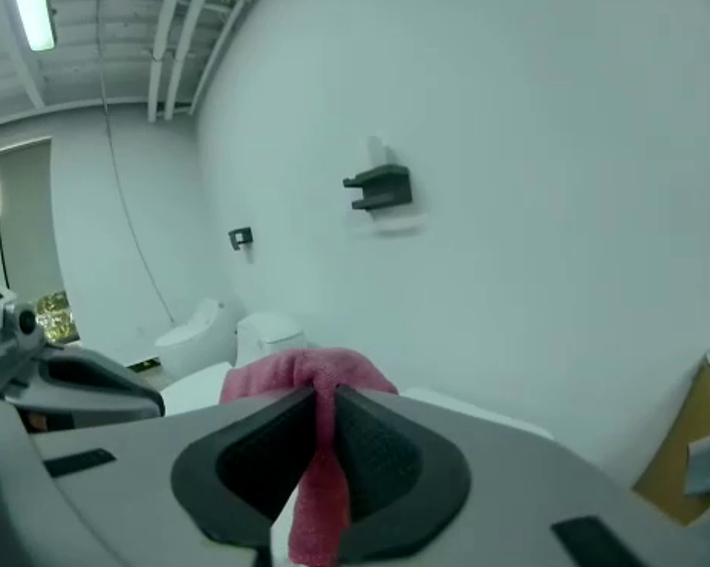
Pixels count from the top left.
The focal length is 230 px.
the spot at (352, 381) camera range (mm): 105
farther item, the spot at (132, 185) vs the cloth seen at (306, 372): spot at (132, 185)
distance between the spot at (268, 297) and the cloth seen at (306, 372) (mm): 1425
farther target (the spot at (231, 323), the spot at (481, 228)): spot at (231, 323)
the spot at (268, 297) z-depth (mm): 1427
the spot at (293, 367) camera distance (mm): 110
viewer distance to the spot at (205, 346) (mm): 1498
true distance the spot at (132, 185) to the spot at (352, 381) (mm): 2843
